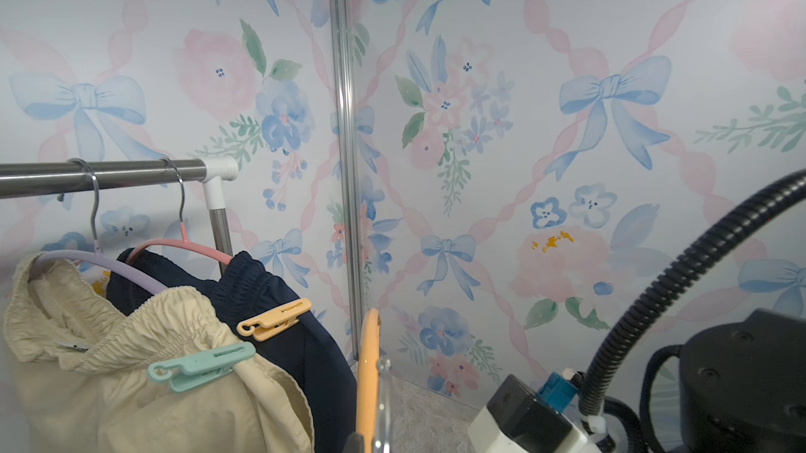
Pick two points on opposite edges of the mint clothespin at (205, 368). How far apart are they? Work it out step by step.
Real size: about 6.9 cm
Opposite edges: (153, 381), (252, 357)
Size in pixels = sqrt((252 - 153)^2 + (381 - 357)^2) = 102 px
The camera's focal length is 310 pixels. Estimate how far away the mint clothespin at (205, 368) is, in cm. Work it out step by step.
Distance from the camera = focal length * real size / size in pixels = 310 * 6.9 / 102 = 21.0 cm
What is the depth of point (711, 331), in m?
0.163
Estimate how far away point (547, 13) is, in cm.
53.8
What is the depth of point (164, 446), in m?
0.260
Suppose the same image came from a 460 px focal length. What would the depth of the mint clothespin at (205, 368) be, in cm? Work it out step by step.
Distance from the camera = focal length * real size / size in pixels = 460 * 6.9 / 102 = 31.1 cm
